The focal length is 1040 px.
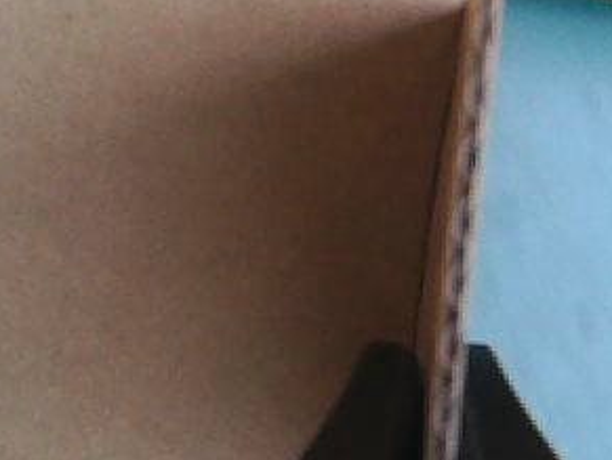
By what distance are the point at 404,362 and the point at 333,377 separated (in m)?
0.065

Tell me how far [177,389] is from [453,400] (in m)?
0.079

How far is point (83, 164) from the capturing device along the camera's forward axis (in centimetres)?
16.4

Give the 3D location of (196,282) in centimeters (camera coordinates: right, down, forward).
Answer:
(-1.7, 0.8, 17.0)

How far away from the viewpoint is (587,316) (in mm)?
185

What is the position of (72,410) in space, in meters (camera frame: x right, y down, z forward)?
(-0.036, 0.028, 0.169)

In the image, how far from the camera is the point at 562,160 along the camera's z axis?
180mm

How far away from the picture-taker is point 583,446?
0.620 ft

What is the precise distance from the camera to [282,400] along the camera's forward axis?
0.576ft

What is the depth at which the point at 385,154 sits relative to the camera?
0.567ft

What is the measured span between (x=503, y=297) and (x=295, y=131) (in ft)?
0.155

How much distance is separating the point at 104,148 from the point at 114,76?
0.037 feet

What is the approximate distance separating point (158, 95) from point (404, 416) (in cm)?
8.2

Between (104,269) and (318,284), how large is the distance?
0.112ft

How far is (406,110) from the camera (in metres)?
0.173

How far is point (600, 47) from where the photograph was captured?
17.8 centimetres

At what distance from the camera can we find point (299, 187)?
0.171 meters

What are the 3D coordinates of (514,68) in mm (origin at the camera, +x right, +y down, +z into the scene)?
(36, -28, 175)
